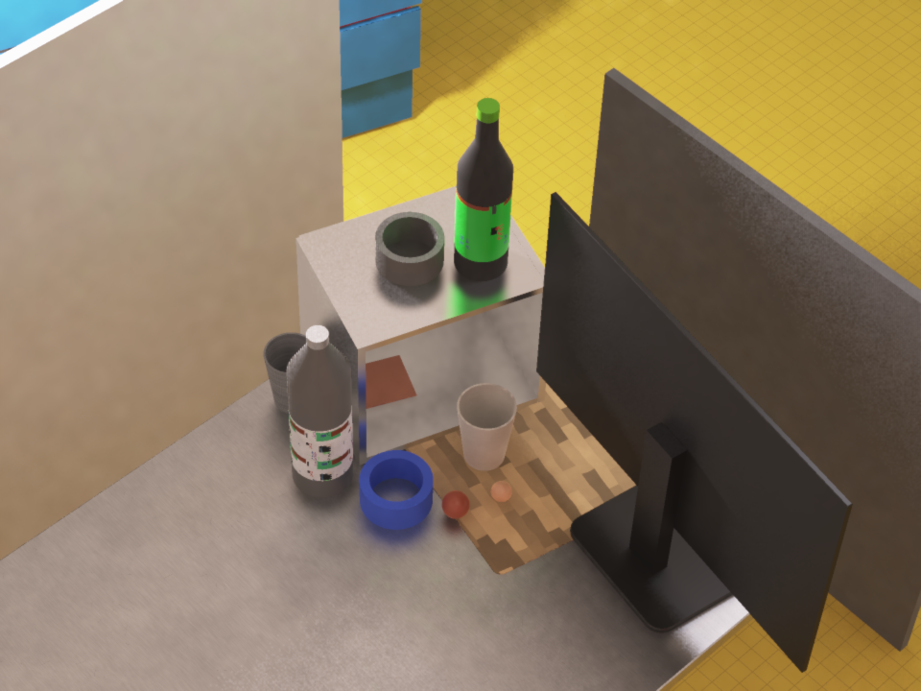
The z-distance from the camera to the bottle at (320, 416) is 3.01 m.
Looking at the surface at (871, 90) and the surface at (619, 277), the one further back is the surface at (871, 90).
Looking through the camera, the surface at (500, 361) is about 3.30 m away.
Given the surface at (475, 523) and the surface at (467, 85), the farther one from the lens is the surface at (467, 85).
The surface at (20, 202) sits 3.18 m from the camera.
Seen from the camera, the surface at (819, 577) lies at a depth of 2.71 m.
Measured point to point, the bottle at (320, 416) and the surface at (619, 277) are 0.47 m apart.
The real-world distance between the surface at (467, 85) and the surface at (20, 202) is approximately 1.57 m.
